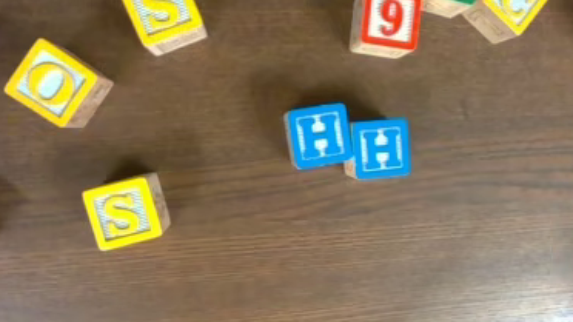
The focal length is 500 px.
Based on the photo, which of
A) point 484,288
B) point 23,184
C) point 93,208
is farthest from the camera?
point 484,288

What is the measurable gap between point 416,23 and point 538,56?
0.096 m

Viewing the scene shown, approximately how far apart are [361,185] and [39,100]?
170 mm

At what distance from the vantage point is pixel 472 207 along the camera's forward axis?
11.84 inches

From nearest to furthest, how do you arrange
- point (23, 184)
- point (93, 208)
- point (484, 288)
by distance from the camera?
1. point (93, 208)
2. point (23, 184)
3. point (484, 288)

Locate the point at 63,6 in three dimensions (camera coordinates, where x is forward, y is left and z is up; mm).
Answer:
(279, 113, 79)

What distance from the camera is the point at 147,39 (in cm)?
25.2

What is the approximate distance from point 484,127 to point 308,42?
11.9 centimetres

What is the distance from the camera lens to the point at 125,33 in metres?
0.282

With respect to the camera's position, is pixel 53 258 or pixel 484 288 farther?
pixel 484 288

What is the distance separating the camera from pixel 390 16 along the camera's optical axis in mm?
261

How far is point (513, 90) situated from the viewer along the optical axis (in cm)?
29.9

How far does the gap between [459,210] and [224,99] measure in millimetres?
156

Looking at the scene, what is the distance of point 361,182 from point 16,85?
180 millimetres

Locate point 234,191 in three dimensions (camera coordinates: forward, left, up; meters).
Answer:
(0.290, 0.028, -0.018)

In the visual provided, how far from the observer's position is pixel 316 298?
0.296 metres

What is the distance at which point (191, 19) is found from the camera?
0.831 feet

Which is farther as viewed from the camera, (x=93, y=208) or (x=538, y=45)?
(x=538, y=45)

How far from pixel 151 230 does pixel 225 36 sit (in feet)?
0.367

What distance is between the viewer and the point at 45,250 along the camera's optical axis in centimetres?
28.4

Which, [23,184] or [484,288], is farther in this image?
[484,288]

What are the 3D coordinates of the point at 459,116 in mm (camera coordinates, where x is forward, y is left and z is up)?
(297, -106, 28)

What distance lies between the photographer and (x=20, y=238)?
28.2cm
